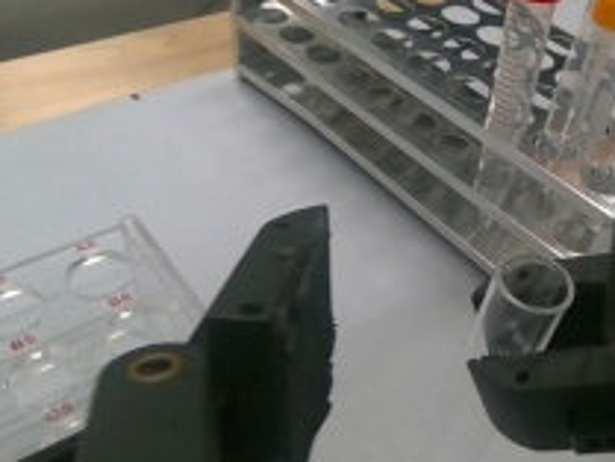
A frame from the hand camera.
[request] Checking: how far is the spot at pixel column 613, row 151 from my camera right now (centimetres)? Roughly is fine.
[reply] Estimated at 23 cm.
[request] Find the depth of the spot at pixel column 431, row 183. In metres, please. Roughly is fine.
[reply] About 0.30 m from the camera.
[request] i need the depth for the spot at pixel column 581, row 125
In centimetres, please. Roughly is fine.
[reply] Around 24 cm.
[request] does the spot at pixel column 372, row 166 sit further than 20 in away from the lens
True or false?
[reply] false
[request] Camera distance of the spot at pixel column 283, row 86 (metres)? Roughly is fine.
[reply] 0.36 m, roughly.
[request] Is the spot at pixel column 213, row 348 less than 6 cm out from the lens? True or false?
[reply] false
